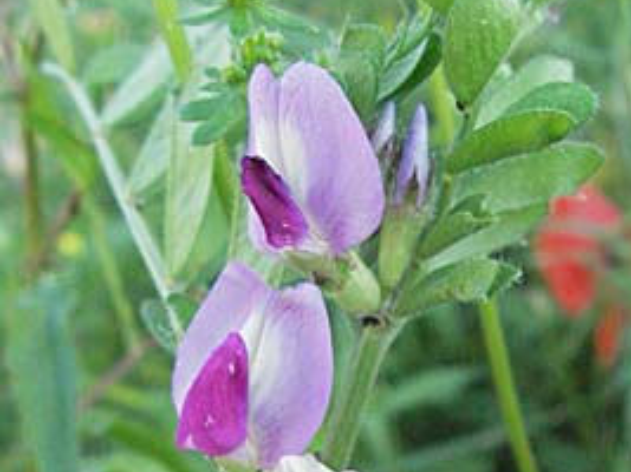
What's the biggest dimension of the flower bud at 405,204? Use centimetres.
2.0 centimeters.

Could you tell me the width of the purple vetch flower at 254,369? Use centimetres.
1.8 centimeters.

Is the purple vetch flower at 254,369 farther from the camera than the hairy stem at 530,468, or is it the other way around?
The hairy stem.

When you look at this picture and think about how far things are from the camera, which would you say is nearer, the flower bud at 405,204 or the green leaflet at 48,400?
The flower bud.

